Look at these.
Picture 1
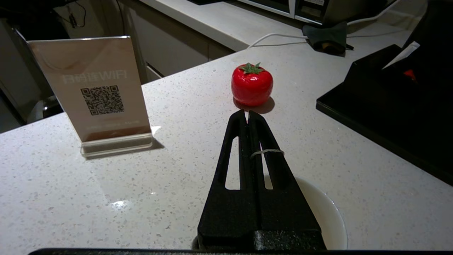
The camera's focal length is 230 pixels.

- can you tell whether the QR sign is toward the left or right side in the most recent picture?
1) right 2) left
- 2) left
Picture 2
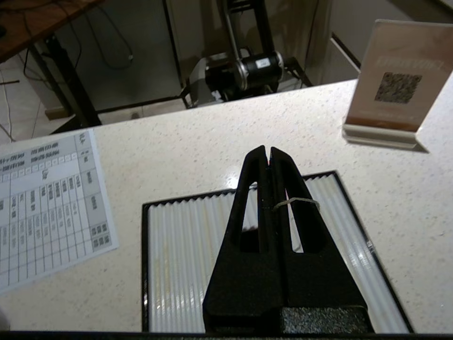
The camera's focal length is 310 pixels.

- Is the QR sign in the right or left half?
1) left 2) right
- 2) right
